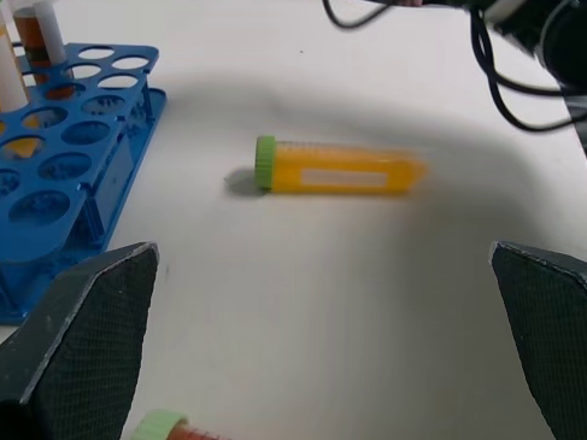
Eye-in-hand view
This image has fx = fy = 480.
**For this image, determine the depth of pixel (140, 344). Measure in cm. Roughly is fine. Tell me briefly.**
The camera sees pixel (140, 344) at a depth of 9cm.

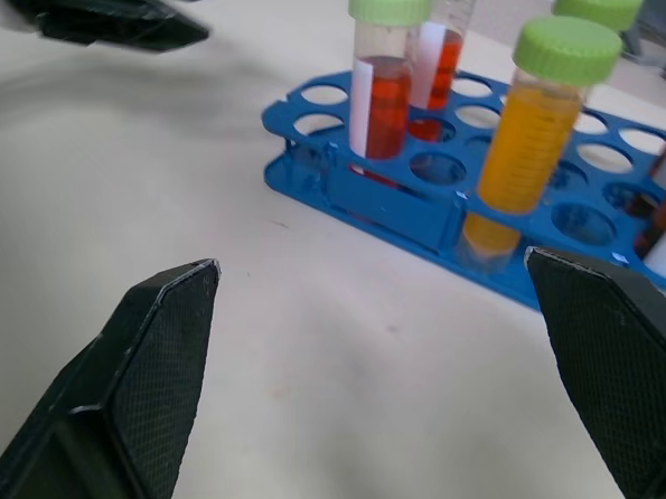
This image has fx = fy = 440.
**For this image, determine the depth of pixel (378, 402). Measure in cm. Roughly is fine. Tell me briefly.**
The camera sees pixel (378, 402) at a depth of 17cm.

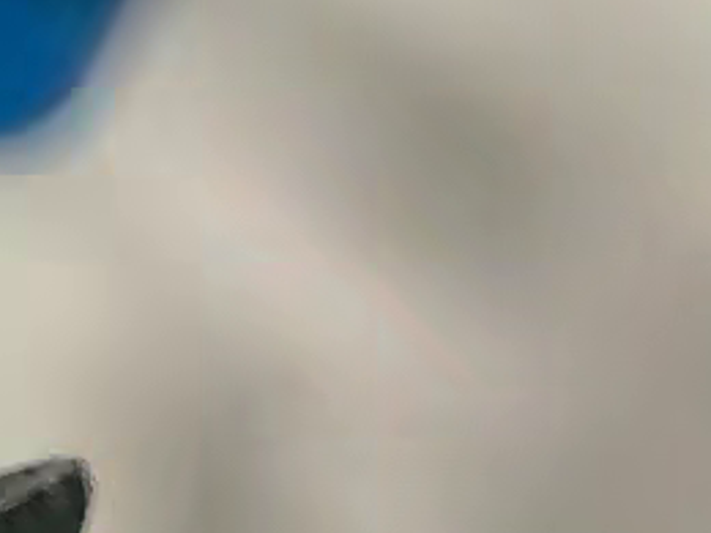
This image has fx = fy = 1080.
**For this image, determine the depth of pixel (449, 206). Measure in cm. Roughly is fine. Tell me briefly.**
The camera sees pixel (449, 206) at a depth of 15cm.

